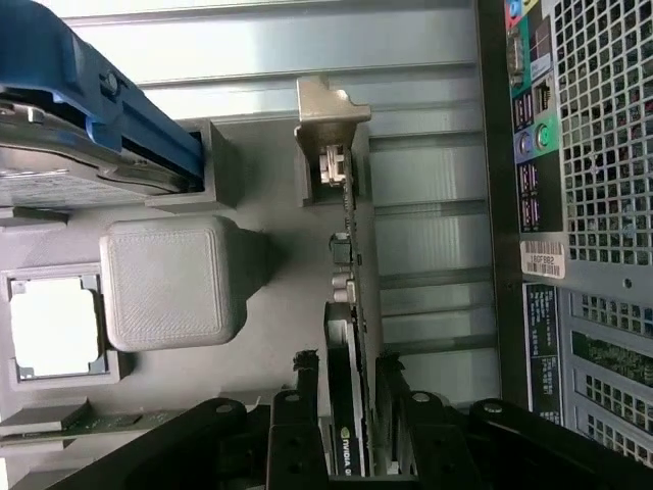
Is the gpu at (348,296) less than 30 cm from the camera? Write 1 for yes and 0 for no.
1
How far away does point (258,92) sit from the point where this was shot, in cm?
about 22.9 cm
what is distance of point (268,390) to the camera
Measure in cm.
about 22.3 cm
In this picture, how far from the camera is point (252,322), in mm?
about 226 mm
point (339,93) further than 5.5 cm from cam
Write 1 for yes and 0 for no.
1
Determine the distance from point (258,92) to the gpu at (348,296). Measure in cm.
about 14.1 cm
